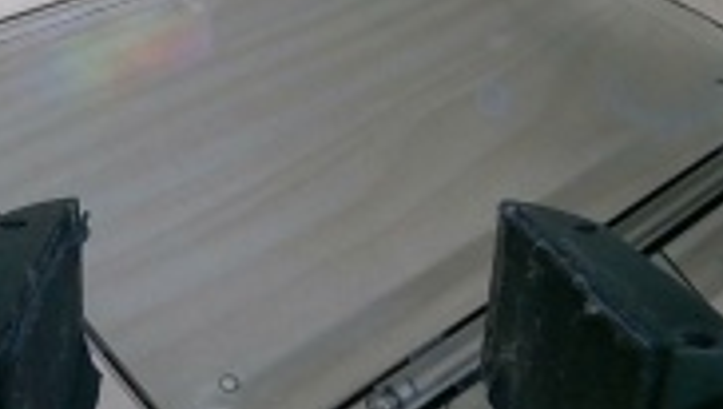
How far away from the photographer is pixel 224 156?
0.657ft

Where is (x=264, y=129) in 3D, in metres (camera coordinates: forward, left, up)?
(0.209, 0.024, 0.018)

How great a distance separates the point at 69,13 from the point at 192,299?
0.079 metres

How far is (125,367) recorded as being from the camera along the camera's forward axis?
0.164 metres

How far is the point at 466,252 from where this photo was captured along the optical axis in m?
0.213

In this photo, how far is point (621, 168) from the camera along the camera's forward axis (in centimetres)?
24.7

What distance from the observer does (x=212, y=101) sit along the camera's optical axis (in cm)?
20.8

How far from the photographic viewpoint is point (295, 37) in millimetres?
229

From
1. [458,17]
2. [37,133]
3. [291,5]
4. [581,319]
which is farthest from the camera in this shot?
[458,17]

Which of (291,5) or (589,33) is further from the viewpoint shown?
(589,33)

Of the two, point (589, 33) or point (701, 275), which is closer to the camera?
point (701, 275)

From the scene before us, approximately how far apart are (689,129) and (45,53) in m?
0.146

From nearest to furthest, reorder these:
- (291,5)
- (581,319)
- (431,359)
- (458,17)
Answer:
(581,319) → (431,359) → (291,5) → (458,17)

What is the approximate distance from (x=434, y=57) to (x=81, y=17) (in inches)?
3.75

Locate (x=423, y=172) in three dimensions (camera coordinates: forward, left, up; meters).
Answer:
(0.221, -0.014, 0.008)

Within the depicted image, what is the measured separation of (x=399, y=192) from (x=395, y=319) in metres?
0.035

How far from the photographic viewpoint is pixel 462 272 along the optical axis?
0.209 metres

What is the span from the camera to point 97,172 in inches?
7.29

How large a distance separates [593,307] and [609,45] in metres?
0.201

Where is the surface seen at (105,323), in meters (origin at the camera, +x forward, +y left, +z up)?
(0.168, 0.052, -0.024)

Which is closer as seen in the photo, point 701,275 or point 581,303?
point 581,303

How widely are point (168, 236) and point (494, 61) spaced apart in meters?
0.113

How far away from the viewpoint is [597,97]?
26.0 cm
